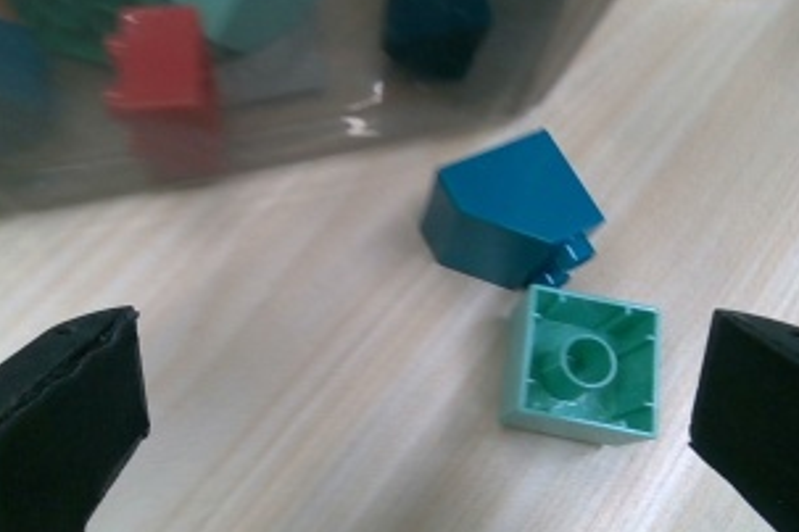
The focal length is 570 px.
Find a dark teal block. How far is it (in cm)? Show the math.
Position in the image: (507, 212)
Edges: (437, 257), (583, 184)
Size in pixels = √((583 - 437)² + (257 - 184)²) = 163 px
Real size ≈ 4.2 cm
Depth = focal length · real size / size in pixels = 570 · 4.2 / 163 = 14.7 cm
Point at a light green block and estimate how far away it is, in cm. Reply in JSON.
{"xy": [584, 367], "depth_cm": 13.9}
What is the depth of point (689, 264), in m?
0.168
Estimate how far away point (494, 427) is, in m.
0.149
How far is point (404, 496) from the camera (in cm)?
14.2
